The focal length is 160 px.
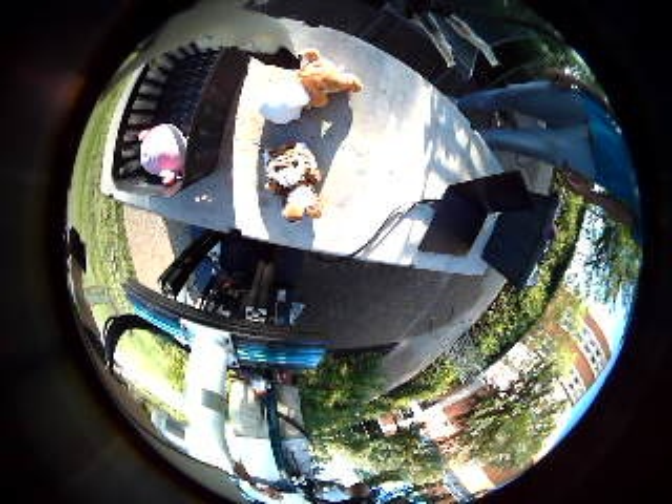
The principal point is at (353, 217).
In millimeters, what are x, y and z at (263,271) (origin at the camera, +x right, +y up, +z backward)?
(-251, -117, -414)

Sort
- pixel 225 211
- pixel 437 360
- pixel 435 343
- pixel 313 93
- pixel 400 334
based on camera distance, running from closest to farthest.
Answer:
pixel 313 93, pixel 225 211, pixel 400 334, pixel 435 343, pixel 437 360

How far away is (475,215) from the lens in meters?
0.55

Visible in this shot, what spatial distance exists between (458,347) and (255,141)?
490.9 cm

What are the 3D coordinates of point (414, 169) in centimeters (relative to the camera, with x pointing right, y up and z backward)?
(18.2, 17.7, -41.2)

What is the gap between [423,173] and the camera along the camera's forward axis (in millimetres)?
424

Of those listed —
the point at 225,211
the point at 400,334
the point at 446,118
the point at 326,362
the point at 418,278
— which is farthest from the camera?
the point at 400,334

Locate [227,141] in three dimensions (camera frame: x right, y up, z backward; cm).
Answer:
(-27.1, 19.8, -26.0)

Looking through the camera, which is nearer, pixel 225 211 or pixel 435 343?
pixel 225 211

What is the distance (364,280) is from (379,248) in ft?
2.59

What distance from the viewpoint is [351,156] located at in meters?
0.36

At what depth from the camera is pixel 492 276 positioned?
203.4cm

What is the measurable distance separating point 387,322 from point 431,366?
3607mm

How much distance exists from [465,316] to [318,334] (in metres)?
3.23

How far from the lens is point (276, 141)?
0.30 metres

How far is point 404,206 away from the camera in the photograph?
0.46 metres

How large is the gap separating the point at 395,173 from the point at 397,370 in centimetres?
393.5

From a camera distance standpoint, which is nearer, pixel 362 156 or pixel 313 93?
pixel 313 93

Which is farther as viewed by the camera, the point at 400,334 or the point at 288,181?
the point at 400,334

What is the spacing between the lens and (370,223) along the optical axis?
449 millimetres

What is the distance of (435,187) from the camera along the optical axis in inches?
17.98

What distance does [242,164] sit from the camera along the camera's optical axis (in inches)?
11.57

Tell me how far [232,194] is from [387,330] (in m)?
1.96
